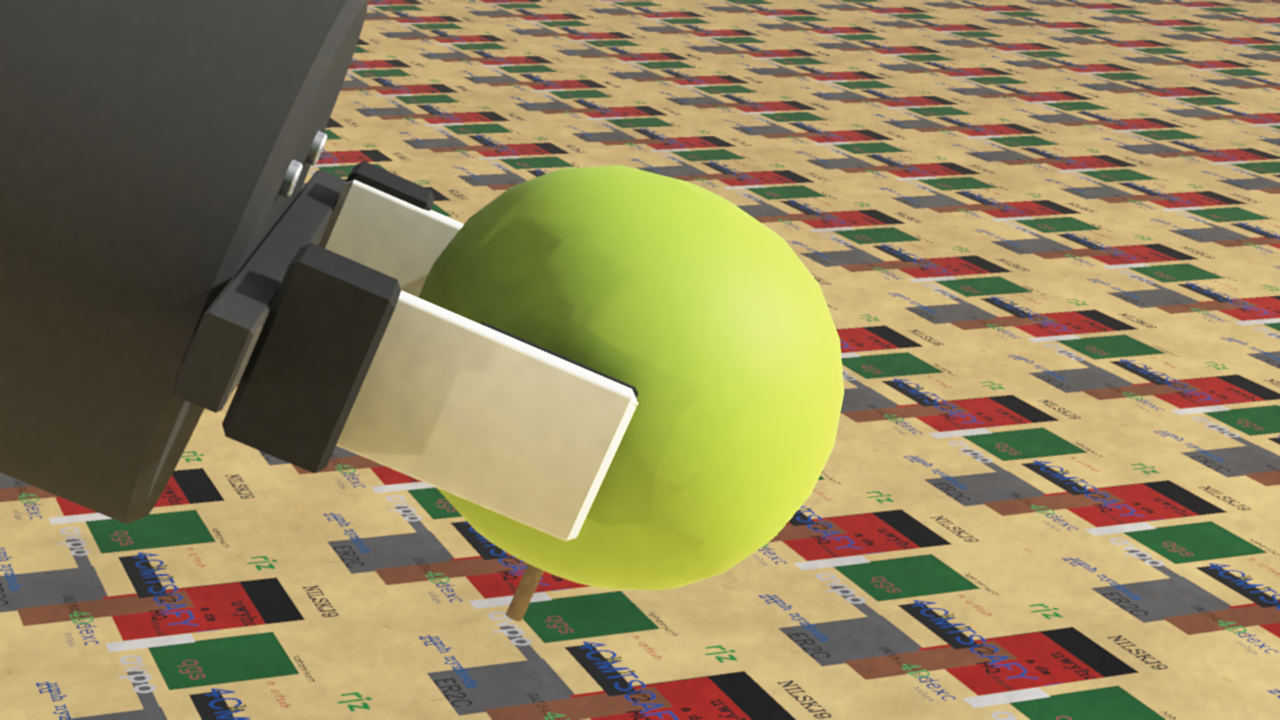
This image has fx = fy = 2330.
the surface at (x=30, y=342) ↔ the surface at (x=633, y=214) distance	8.0 cm
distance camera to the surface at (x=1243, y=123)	239.1 cm
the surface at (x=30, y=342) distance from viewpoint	28.8 cm
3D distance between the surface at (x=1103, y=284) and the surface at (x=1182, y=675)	71.9 cm
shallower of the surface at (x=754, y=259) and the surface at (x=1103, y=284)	The surface at (x=754, y=259)
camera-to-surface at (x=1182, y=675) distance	102.0 cm
